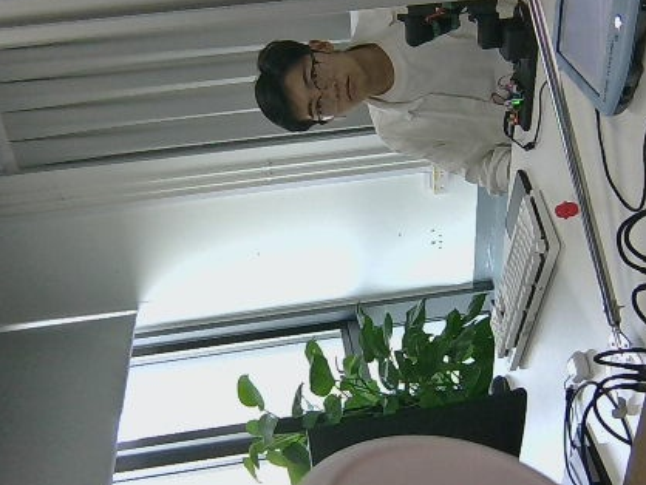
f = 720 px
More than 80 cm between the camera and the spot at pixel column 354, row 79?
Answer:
yes
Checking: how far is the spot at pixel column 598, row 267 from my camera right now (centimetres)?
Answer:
The camera is 96.4 cm from the spot at pixel column 598, row 267.
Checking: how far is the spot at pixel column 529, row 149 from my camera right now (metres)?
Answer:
Approximately 1.258 m.
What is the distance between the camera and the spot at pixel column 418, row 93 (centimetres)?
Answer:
Estimated at 160.5 cm.
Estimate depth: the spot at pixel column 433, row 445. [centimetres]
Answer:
13.2 cm.
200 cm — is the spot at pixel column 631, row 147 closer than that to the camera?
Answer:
yes
